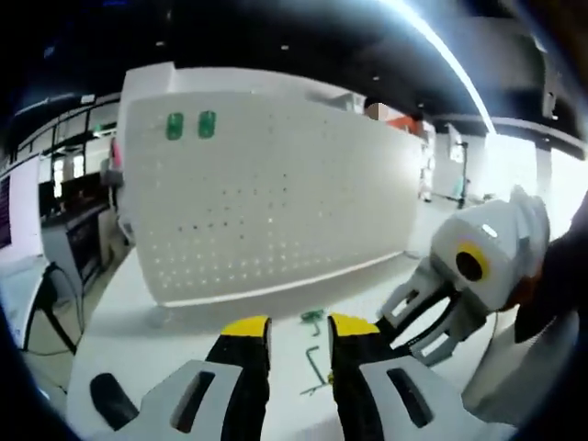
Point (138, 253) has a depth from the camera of 24.7 centimeters.
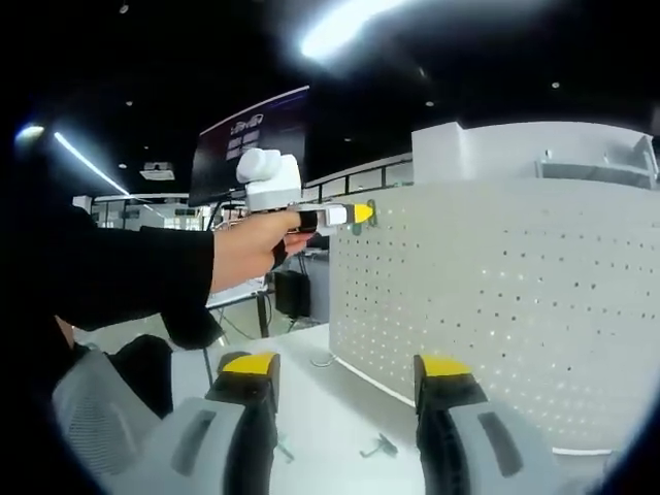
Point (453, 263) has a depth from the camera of 26.2 centimeters.
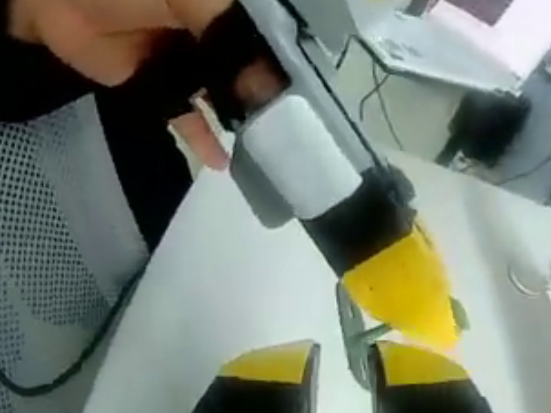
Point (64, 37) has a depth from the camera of 12.2 centimeters.
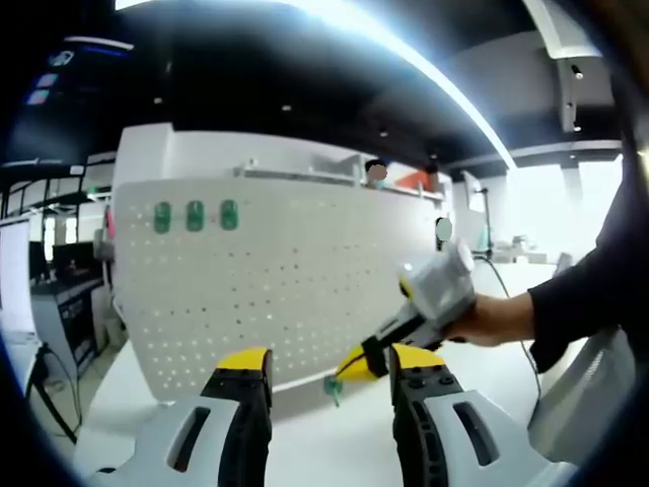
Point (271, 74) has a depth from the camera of 165.8 centimeters.
